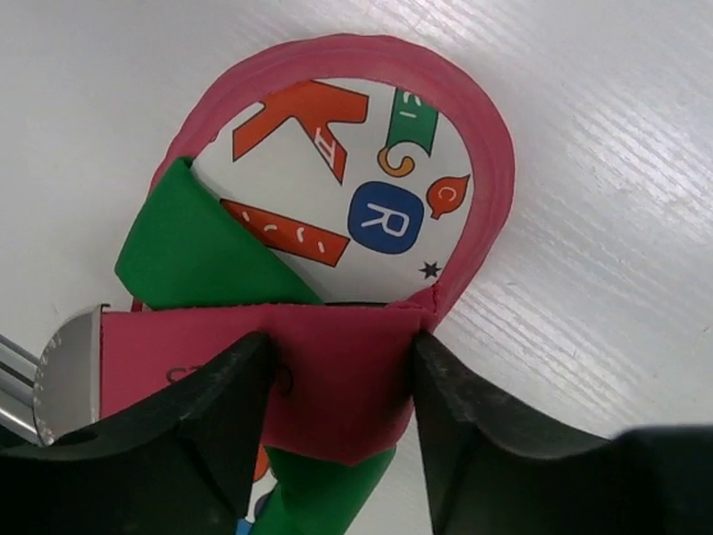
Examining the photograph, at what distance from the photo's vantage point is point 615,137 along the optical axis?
162 mm

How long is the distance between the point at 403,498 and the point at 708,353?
0.456ft

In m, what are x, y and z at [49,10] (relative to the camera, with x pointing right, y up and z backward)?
(-0.107, 0.089, -0.176)

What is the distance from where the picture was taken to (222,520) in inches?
3.84

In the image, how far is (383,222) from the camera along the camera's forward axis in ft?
0.49

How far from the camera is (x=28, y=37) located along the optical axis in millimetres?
180

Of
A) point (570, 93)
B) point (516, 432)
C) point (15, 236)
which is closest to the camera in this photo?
point (516, 432)

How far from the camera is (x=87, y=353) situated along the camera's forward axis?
15.9 centimetres

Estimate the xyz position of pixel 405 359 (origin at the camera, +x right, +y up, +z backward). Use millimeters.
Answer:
(14, -26, -138)

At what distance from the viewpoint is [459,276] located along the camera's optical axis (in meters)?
0.16

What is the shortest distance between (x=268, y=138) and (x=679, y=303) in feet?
0.50

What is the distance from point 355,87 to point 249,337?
2.92 inches

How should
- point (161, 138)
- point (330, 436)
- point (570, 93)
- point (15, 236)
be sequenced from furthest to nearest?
point (15, 236), point (161, 138), point (570, 93), point (330, 436)

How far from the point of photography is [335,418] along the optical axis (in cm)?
13.8

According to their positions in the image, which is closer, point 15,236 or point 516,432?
point 516,432

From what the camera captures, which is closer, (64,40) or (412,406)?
(412,406)

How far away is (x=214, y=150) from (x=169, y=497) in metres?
0.11

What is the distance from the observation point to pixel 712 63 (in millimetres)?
151

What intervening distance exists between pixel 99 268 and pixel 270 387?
10.9cm

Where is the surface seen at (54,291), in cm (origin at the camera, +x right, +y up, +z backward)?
(-13.2, -1.1, -21.6)

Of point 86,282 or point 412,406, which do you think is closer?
point 412,406

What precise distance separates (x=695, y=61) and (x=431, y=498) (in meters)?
0.15

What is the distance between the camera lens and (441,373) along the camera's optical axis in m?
0.11
